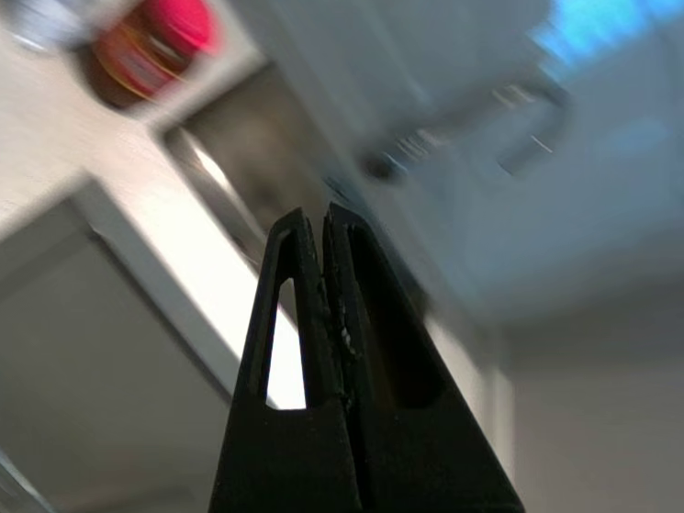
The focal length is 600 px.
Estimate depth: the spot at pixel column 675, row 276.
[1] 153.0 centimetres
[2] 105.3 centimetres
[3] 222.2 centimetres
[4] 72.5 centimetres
2
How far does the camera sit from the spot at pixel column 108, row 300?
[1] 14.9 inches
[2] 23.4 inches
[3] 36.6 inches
2
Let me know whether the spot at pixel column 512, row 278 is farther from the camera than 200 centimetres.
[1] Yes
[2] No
2
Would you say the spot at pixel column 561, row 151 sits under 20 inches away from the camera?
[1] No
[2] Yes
1
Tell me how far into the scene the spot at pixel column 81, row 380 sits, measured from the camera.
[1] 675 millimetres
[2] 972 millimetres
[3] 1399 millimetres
1
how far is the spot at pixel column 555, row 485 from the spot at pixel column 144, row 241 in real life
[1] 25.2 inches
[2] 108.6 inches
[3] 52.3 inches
1
